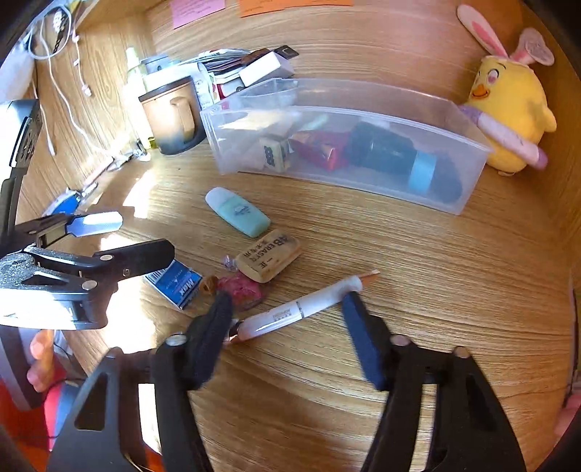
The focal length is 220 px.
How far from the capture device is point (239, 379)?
10.4cm

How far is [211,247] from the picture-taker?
170mm

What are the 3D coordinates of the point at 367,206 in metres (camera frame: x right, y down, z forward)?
(0.068, -0.029, 0.180)

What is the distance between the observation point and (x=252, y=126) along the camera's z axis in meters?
0.179

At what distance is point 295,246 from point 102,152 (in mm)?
493

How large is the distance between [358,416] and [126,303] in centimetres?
18.0

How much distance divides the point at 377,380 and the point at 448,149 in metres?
0.157

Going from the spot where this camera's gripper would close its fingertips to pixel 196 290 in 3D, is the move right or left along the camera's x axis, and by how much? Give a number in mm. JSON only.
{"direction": "left", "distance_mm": 62}

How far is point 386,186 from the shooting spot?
0.177m

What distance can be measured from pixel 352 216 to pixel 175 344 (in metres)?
0.153

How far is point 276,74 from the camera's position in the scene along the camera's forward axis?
0.981ft

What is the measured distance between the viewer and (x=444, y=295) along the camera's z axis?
11.8 centimetres

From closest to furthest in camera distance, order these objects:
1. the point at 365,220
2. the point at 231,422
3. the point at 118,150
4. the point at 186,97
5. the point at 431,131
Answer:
the point at 231,422 < the point at 431,131 < the point at 365,220 < the point at 186,97 < the point at 118,150

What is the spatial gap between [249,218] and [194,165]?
0.541 ft

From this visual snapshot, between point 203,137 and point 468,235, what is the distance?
0.383 metres

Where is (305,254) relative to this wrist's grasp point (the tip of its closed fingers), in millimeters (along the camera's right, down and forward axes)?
(12, -27, 26)

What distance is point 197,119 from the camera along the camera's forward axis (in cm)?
29.8

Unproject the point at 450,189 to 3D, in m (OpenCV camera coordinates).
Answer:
(0.136, -0.042, 0.146)

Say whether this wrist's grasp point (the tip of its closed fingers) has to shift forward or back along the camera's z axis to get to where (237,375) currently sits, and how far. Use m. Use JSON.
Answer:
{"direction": "back", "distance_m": 0.024}

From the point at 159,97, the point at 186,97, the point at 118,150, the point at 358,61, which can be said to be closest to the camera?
the point at 159,97

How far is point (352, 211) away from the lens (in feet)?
0.584

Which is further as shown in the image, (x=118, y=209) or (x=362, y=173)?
(x=118, y=209)

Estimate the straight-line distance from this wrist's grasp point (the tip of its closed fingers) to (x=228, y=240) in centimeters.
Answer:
7.4

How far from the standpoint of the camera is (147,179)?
273 mm

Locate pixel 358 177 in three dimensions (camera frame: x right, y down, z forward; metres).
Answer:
(0.063, -0.055, 0.183)

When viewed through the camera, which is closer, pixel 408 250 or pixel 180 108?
pixel 408 250

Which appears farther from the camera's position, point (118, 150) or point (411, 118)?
point (118, 150)
